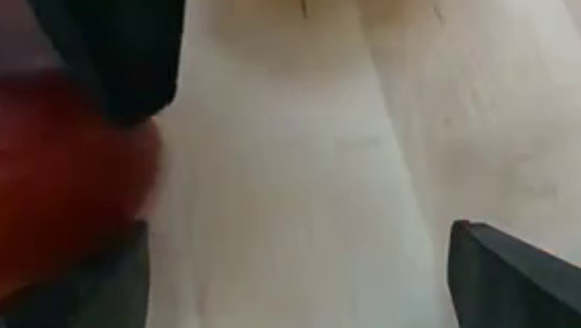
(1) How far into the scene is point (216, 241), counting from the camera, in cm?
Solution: About 13.5 cm
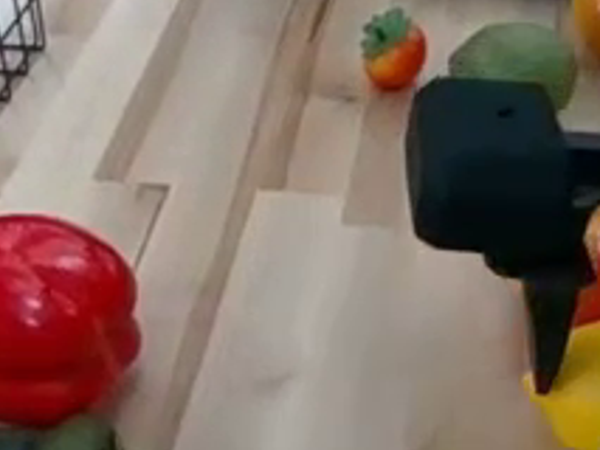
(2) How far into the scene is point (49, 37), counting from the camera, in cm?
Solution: About 56.6 cm
